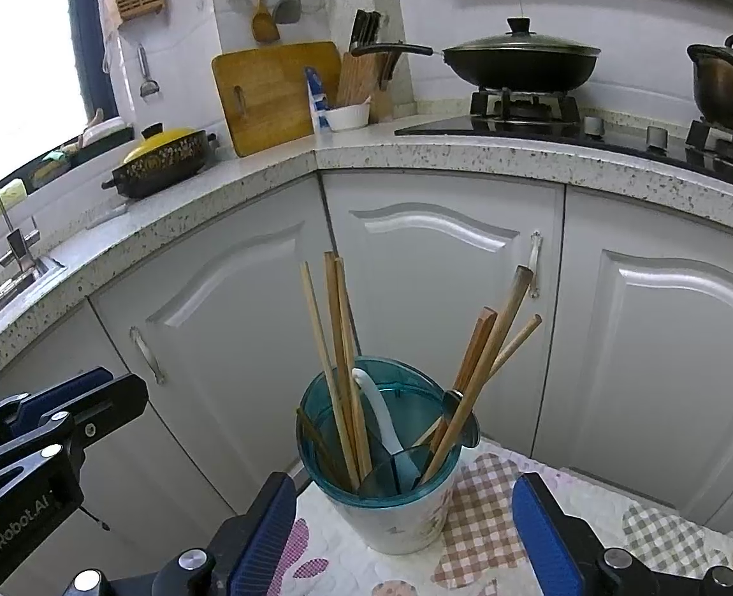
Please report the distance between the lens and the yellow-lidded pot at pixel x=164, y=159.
The yellow-lidded pot at pixel x=164, y=159 sits about 764 millimeters away.
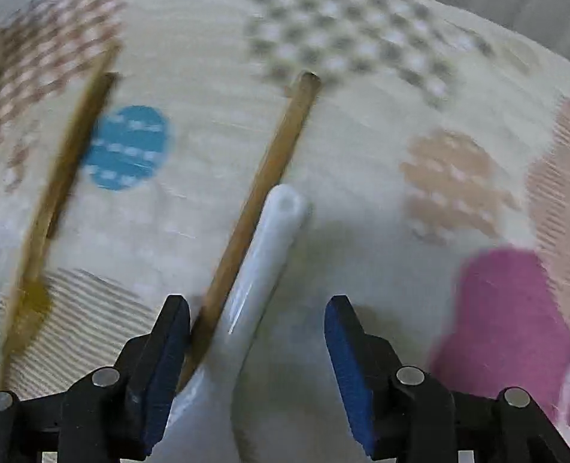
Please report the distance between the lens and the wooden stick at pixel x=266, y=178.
The wooden stick at pixel x=266, y=178 sits about 141 millimeters away.
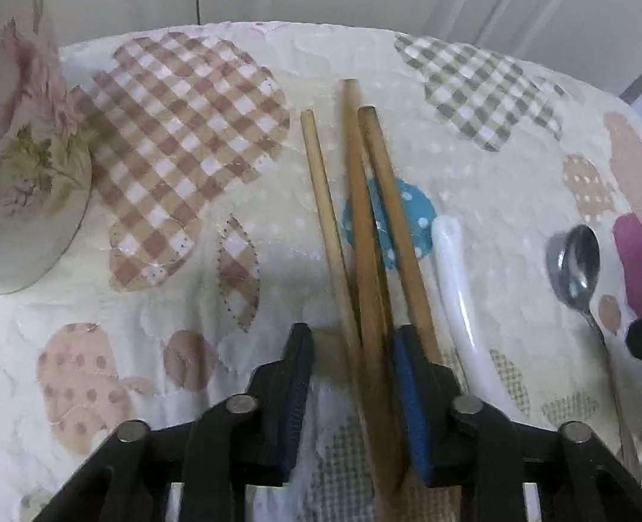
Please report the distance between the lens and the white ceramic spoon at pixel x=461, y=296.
The white ceramic spoon at pixel x=461, y=296 sits about 140 millimeters away.
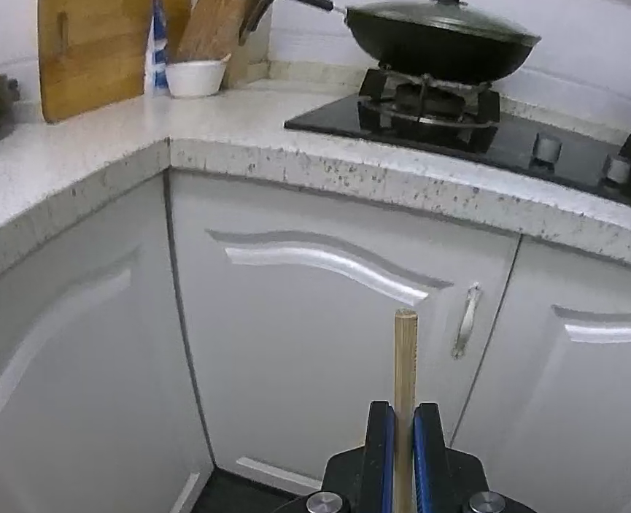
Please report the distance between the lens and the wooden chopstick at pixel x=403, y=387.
The wooden chopstick at pixel x=403, y=387 sits about 109 millimeters away.
